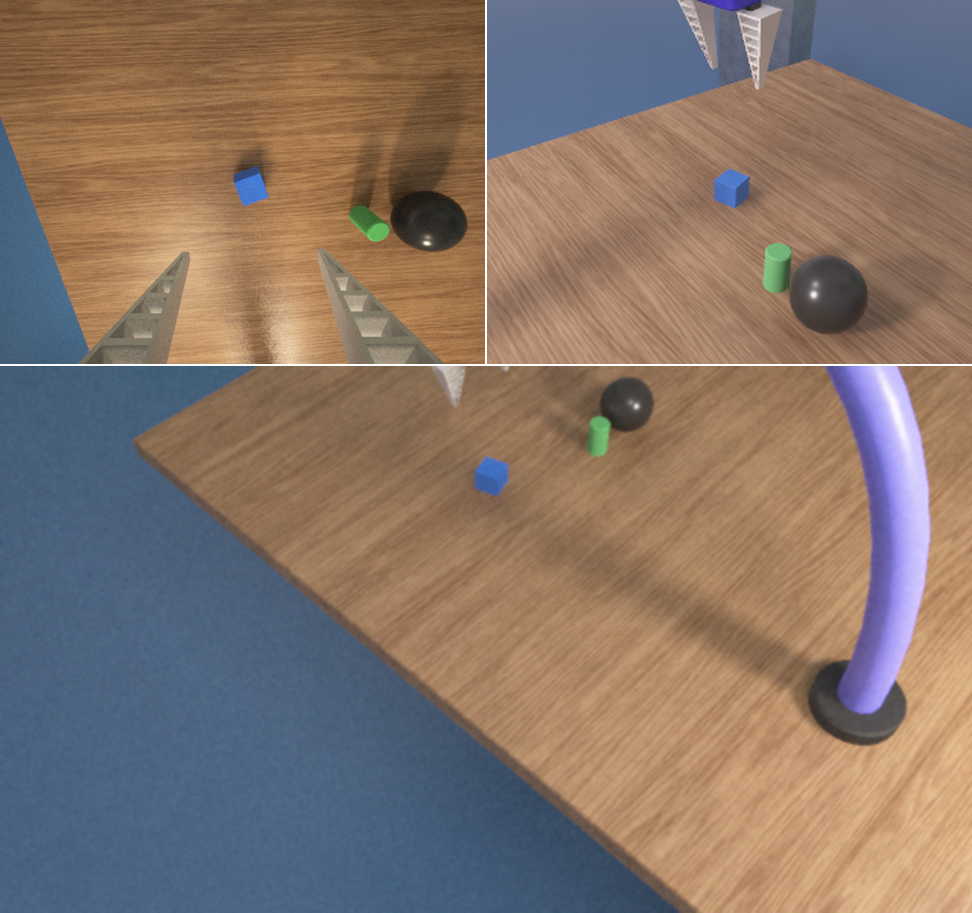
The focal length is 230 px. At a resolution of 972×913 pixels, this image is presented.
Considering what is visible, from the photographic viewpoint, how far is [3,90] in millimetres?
230

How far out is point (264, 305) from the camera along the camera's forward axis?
13.11 inches

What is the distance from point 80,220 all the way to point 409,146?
392 mm

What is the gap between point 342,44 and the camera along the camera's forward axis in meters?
0.229

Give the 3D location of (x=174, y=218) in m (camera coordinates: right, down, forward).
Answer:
(-0.083, 0.044, 0.283)

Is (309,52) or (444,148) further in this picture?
(444,148)

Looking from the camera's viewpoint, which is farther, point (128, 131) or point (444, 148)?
point (444, 148)

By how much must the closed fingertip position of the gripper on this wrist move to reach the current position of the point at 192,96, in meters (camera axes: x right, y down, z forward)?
(-0.057, -0.128, 0.109)

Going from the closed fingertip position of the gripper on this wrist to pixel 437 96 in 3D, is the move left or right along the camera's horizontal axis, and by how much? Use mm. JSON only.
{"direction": "right", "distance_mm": 201}

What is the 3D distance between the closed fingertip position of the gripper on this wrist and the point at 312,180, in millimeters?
169

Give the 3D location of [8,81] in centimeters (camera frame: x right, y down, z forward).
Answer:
(-22.8, -9.7, 22.8)

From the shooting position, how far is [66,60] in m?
0.224

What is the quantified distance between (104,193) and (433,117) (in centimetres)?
37.6

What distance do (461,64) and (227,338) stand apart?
1.463 ft

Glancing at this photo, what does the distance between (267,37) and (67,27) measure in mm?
185

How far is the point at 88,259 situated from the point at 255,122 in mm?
268

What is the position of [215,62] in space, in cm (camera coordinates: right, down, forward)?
(-2.6, -11.7, 23.0)

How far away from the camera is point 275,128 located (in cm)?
25.3

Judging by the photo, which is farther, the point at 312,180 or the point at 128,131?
the point at 312,180

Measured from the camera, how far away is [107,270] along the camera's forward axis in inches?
11.94

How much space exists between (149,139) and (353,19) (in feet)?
0.764

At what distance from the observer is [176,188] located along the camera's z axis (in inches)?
10.66

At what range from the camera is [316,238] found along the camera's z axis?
0.301 metres

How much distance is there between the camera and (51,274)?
47.76 inches
